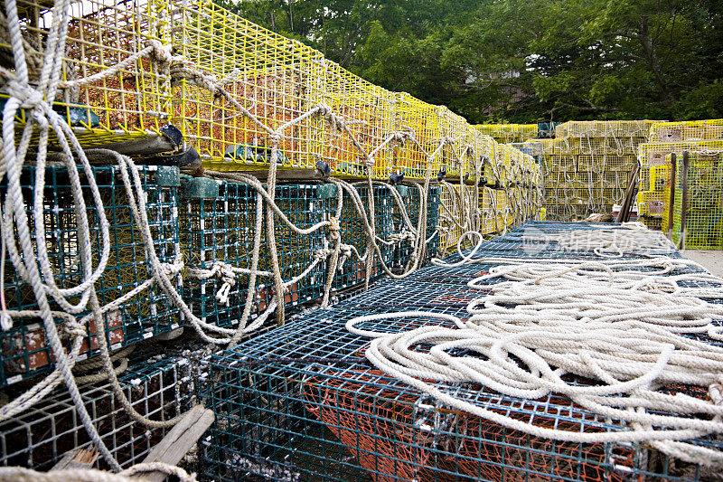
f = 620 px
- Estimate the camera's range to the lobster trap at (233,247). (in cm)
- 250.2 centimetres
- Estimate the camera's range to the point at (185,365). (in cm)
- 210.1 centimetres
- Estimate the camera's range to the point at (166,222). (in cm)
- 210.2 centimetres
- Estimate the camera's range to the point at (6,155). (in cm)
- 166.5 centimetres
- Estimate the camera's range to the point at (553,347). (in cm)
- 197.5 centimetres
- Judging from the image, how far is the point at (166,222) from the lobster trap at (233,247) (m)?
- 0.434 metres
